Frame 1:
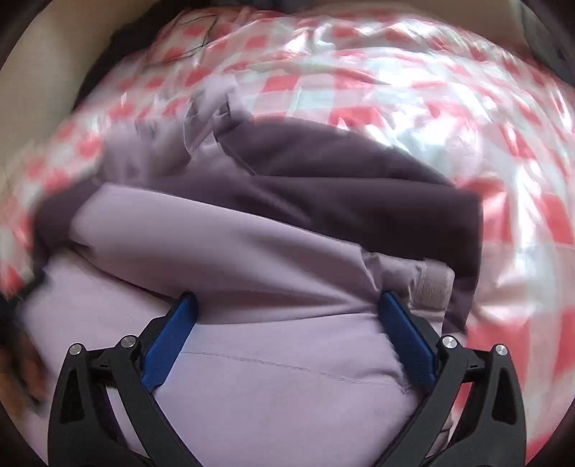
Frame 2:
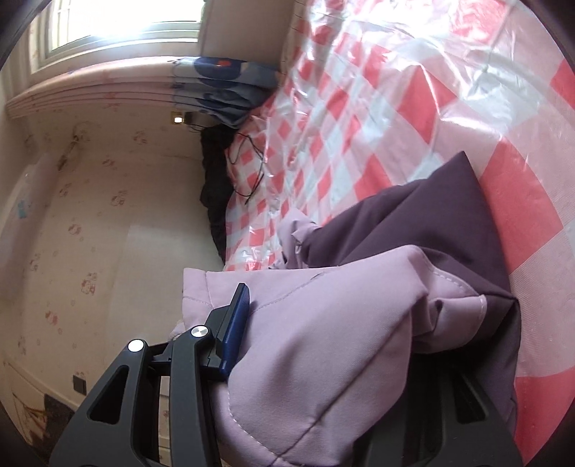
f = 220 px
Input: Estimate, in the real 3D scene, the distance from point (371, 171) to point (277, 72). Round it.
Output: 33 inches
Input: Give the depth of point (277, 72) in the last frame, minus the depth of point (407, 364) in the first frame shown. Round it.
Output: 27 inches
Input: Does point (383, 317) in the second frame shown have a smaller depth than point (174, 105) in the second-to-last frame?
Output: yes
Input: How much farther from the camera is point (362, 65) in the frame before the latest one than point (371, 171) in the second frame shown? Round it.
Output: 3 inches
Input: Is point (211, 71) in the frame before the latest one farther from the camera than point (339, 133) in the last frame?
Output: yes
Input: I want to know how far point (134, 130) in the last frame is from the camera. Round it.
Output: 41 inches
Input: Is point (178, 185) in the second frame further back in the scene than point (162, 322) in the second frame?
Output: yes
